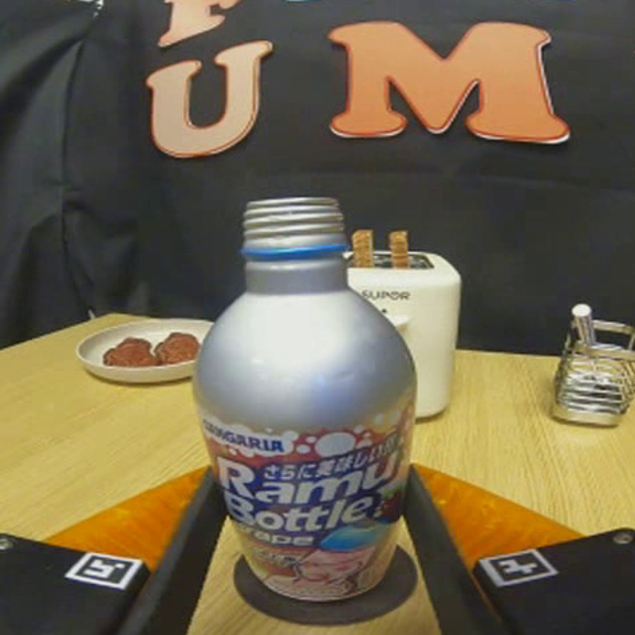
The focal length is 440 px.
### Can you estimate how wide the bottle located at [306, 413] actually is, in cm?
Approx. 5.9cm

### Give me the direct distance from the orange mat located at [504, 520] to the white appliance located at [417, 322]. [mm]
Approx. 275mm

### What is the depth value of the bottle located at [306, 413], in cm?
Approx. 10.2cm

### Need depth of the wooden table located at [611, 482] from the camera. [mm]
Approx. 262mm

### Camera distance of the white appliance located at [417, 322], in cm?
Approx. 36.6cm

